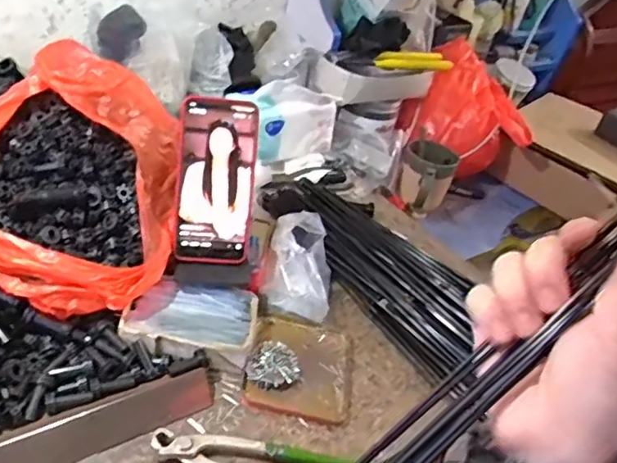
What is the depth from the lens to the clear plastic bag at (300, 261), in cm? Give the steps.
Opposite edges: (310, 212), (290, 316)
Real span across the line of sight ~ 12.1 cm
Span in pixels = sqrt((310 - 290)**2 + (316 - 212)**2) = 106 px
Focal length ~ 570 px
Distance from the camera = focal length * real span / span in pixels = 570 * 12.1 / 106 = 65.1 cm
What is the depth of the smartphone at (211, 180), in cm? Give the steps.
Opposite edges: (221, 97), (211, 264)
Real span across the line of sight ~ 17.0 cm
Span in pixels = sqrt((221 - 211)**2 + (264 - 97)**2) = 167 px
Distance from the camera = focal length * real span / span in pixels = 570 * 17.0 / 167 = 58.0 cm
